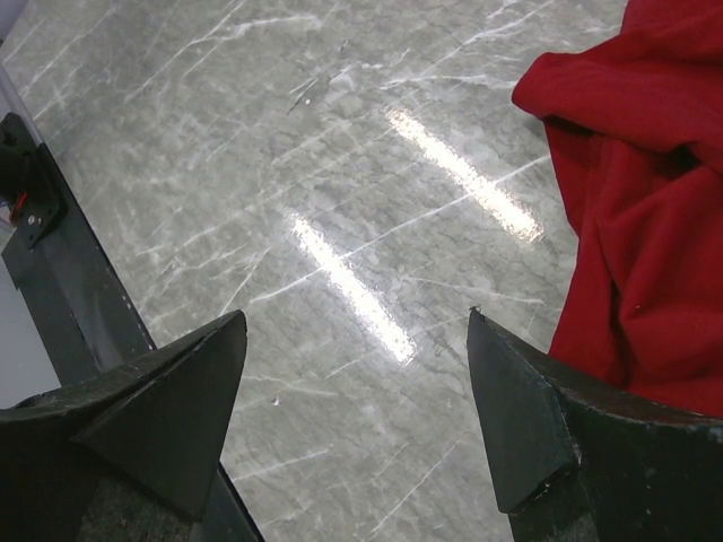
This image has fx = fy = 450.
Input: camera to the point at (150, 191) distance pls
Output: 44.1 cm
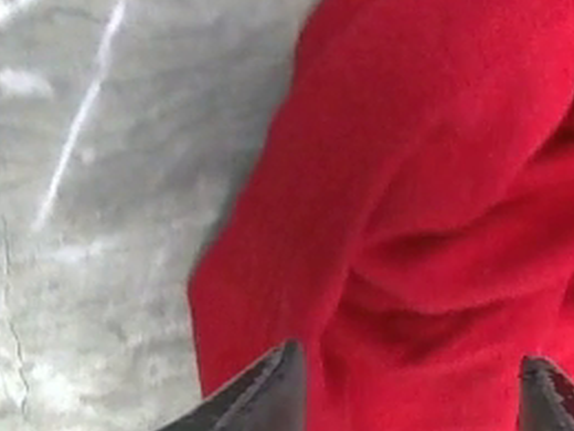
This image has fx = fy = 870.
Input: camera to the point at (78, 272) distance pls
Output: 19.4 cm
